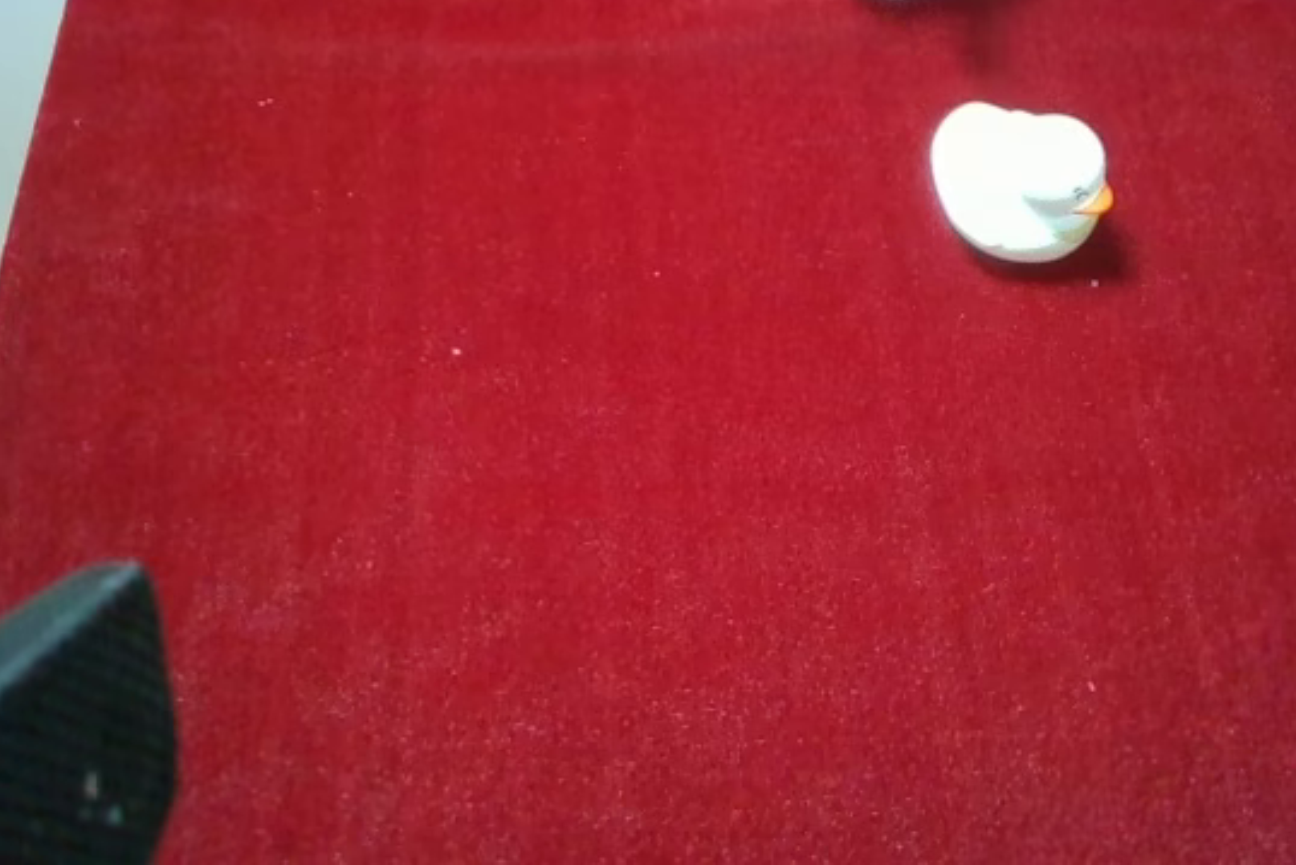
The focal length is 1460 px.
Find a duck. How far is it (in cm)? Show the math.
Position in the image: (1020, 179)
Endpoints: (931, 171), (1112, 199)
Size in the image = sqrt((1112 - 931)^2 + (199 - 171)^2) = 183 px
True size ≈ 5.0 cm
Depth = focal length * true size / size in the image = 1460 * 5.0 / 183 = 39.9 cm
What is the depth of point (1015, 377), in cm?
40.3
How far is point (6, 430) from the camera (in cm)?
39.7
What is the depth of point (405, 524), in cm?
38.2
